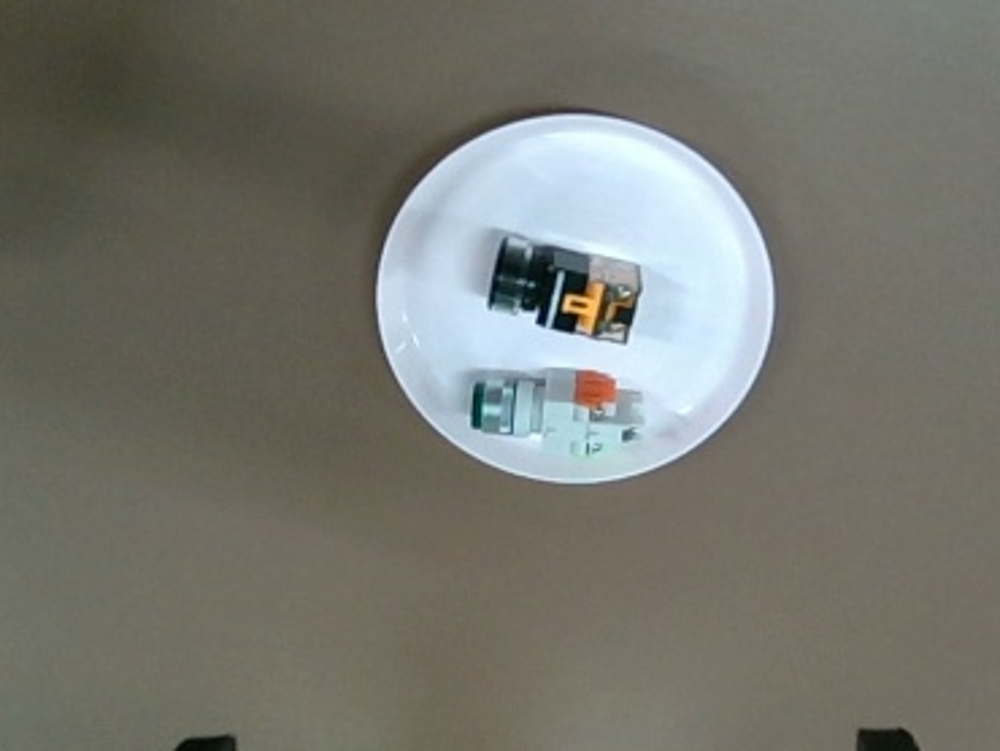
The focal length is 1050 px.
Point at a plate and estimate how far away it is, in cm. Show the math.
Location: (601, 185)
Edges: (377, 298), (771, 298)
Size in the image = 771 - 377 = 394 px
Real size ≈ 18.4 cm
Distance from the camera = focal length × real size / size in the image = 1050 × 18.4 / 394 = 49.0 cm
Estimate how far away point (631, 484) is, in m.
0.55
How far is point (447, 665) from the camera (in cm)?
59.6
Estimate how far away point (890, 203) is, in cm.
48.5
